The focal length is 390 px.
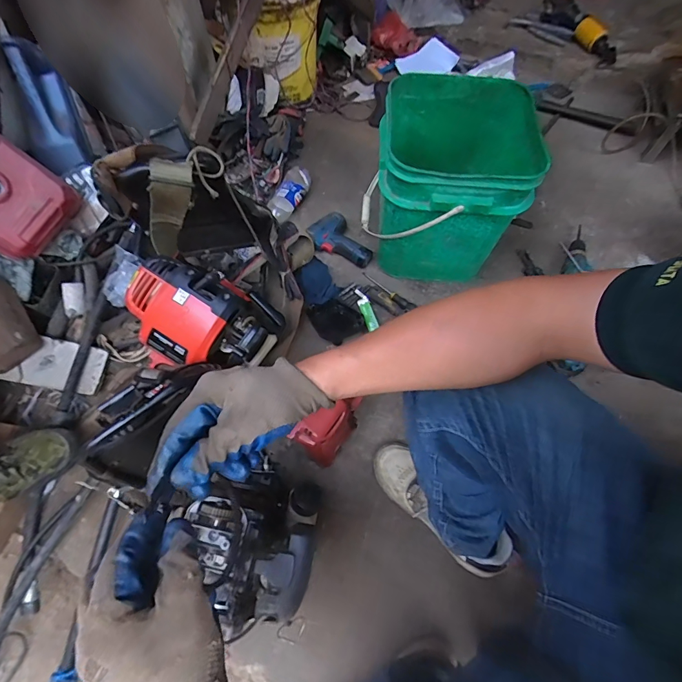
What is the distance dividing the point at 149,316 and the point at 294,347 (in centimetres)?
36.1

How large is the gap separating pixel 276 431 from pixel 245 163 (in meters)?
1.03

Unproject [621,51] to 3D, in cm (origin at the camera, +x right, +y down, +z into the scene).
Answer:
(97.1, -100.2, 134.2)

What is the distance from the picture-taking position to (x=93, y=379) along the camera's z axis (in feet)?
2.65

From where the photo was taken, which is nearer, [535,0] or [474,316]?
[474,316]

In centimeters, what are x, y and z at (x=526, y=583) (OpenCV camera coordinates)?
(30.7, 40.2, 64.3)

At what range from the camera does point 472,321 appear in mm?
335

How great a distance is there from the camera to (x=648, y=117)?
3.717 feet

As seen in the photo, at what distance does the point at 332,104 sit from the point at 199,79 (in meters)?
0.50

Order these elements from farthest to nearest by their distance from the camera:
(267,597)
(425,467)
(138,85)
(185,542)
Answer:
1. (138,85)
2. (425,467)
3. (267,597)
4. (185,542)

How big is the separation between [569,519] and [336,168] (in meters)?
1.12

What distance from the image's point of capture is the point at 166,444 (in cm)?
29.6

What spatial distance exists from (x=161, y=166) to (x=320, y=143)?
0.92 m

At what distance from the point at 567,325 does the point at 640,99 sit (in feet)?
4.99

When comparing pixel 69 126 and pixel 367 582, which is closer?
pixel 367 582

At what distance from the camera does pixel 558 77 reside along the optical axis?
1.43 metres

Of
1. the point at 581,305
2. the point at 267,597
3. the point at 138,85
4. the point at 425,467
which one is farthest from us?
the point at 138,85

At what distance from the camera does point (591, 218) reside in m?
1.10

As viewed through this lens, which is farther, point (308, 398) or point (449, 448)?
point (449, 448)

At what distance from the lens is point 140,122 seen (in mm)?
909

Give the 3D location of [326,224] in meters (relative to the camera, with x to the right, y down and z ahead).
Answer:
(-0.038, -0.305, 1.016)

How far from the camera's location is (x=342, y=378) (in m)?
0.33

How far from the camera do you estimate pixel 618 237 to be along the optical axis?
1072 mm
